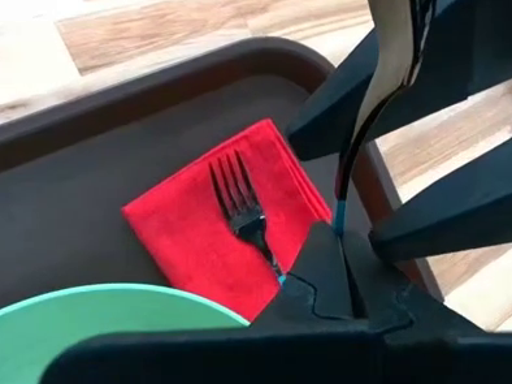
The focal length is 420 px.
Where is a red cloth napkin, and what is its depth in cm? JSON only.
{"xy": [212, 264], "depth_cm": 27.7}
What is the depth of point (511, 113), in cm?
38.9
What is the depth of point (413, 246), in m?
0.08
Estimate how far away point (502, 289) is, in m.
0.37
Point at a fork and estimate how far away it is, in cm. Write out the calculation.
Location: (242, 208)
Edges: (230, 229), (263, 215)
Apparent size = √((263 - 230)² + (229 - 215)²) = 36 px
Real size ≈ 2.4 cm
Depth = focal length × real size / apparent size = 420 × 2.4 / 36 = 28.0 cm
